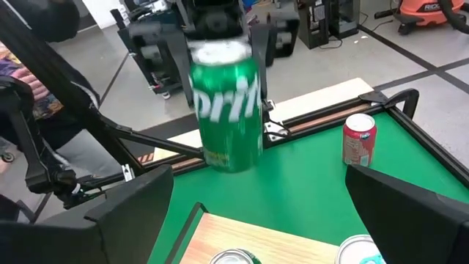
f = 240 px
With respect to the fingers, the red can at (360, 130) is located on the right.
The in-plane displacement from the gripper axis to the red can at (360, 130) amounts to 24.4 cm to the right and 10.7 cm down.
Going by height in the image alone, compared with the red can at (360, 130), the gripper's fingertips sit lower.
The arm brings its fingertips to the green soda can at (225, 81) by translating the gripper 1.9 cm to the left, 2.7 cm up and 9.8 cm forward.
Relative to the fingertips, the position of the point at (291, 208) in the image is lower.
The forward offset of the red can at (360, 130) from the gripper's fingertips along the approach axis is 35.3 cm.
